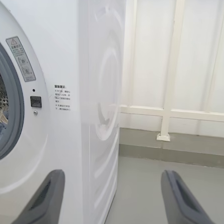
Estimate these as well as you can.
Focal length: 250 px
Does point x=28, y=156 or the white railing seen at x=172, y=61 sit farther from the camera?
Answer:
The white railing seen at x=172, y=61, by depth.
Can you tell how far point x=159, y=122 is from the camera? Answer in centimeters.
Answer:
Estimated at 135.0 centimeters.
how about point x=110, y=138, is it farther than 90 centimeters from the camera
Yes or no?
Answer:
no
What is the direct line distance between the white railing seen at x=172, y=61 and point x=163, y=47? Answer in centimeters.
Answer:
approx 8.3 centimeters
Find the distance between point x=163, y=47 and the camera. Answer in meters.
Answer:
Maybe 1.205 meters.
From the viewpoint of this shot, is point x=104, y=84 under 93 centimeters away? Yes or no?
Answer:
yes
